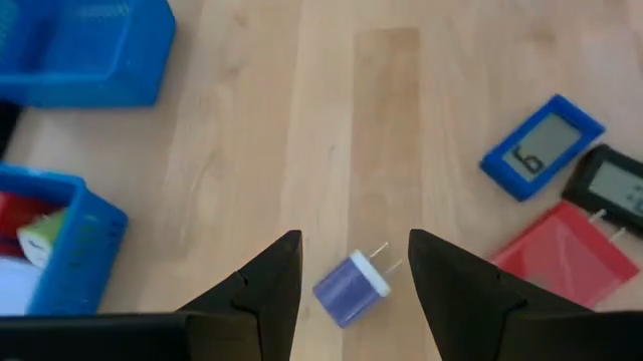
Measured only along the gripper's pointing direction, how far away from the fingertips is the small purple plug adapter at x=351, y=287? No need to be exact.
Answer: approximately 44 millimeters
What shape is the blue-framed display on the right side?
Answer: Rectangular with rounded corners
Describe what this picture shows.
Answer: Two black gripper fingers reach over a light wooden surface toward a small purple and white item with metal prongs, with blue bins on the left and small digital displays and a red pronged item on the right.
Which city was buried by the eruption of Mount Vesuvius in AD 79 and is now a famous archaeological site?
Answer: Pompeii was buried by the eruption of Mount Vesuvius in AD 79.
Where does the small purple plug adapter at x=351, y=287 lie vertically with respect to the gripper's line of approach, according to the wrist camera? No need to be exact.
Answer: 53 millimeters down
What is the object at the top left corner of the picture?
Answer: It is a blue plastic bin or tray.
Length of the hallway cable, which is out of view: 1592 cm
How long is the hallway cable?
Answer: The hallway cable is 1592 cm long.
